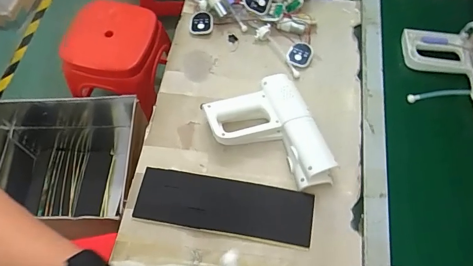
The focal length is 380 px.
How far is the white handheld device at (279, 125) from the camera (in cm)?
67.3
